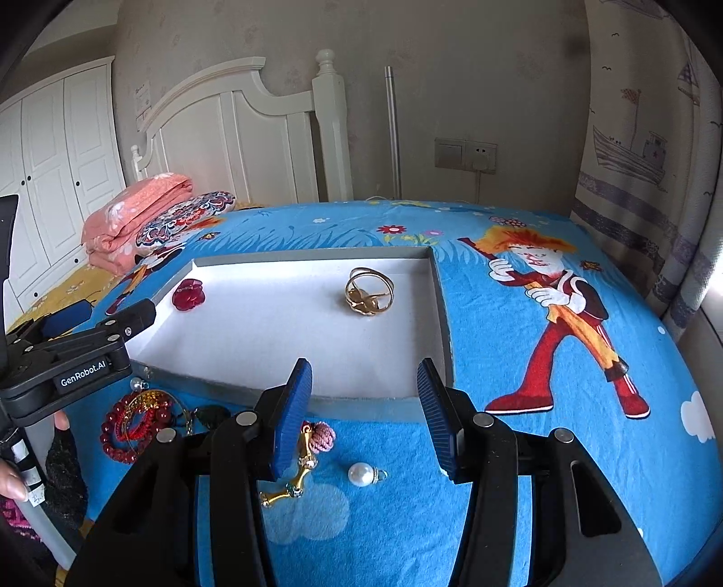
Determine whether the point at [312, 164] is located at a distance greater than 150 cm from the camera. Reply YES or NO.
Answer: NO.
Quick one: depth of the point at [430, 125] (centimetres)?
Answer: Approximately 65.3 cm.
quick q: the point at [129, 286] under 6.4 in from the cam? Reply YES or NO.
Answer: NO.
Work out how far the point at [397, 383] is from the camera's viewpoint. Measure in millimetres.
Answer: Approximately 180 mm.
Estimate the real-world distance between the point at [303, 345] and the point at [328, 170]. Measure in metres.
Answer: Approximately 0.716 m.
